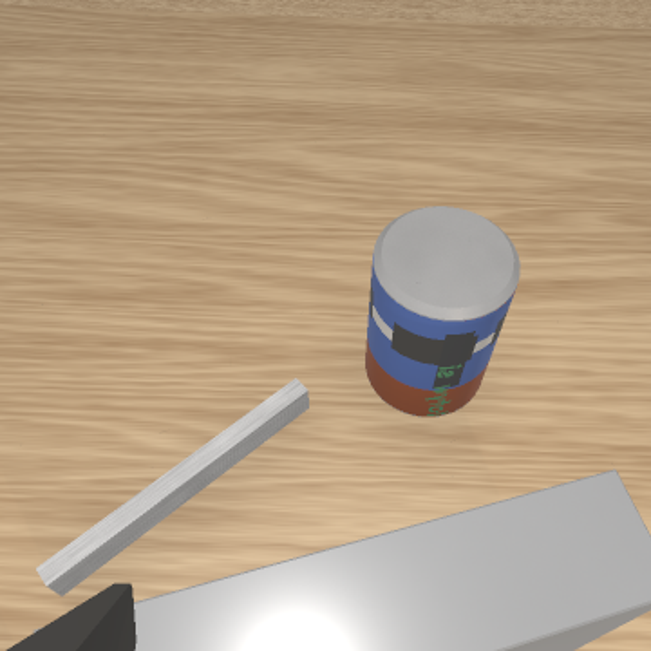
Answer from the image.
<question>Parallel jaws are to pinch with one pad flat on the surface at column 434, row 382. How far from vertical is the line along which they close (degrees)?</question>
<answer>around 90 degrees</answer>
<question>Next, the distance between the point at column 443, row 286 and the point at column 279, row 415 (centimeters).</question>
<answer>around 12.6 centimeters</answer>
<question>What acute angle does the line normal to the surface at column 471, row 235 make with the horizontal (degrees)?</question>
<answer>around 90 degrees</answer>
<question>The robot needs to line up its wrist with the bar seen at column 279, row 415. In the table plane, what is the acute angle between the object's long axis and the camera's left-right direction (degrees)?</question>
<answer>around 40 degrees</answer>
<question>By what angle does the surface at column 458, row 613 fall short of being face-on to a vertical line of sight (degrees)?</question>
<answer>around 0 degrees</answer>
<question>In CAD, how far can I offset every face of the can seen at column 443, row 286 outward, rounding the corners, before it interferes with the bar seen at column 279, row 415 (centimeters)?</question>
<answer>around 4.0 centimeters</answer>
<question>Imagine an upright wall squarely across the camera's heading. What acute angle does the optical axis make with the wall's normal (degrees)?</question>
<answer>around 56 degrees</answer>
